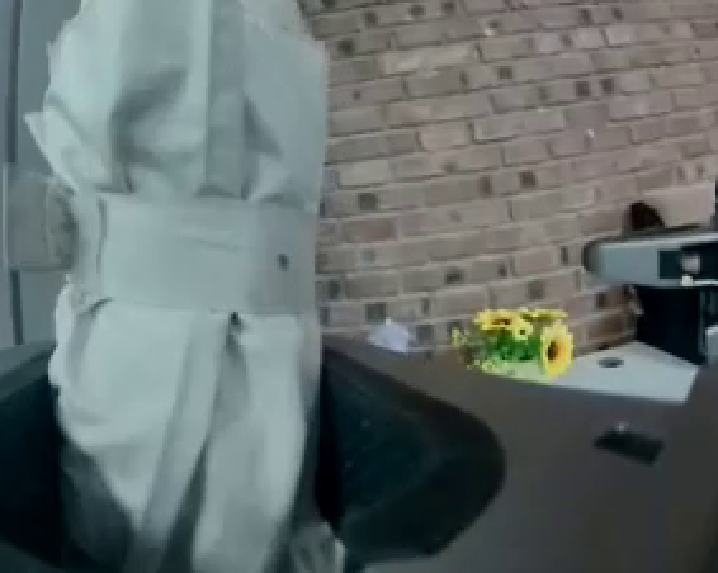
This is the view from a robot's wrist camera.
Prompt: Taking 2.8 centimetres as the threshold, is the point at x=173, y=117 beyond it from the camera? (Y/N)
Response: Y.

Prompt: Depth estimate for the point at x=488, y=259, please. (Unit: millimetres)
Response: 931 millimetres.

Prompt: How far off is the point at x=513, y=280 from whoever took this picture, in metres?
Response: 0.95 metres.

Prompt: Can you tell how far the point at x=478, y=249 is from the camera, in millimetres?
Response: 923 millimetres.

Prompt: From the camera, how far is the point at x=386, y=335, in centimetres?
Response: 76 centimetres.

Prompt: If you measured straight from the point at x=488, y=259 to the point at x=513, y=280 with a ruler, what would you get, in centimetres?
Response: 8 centimetres.

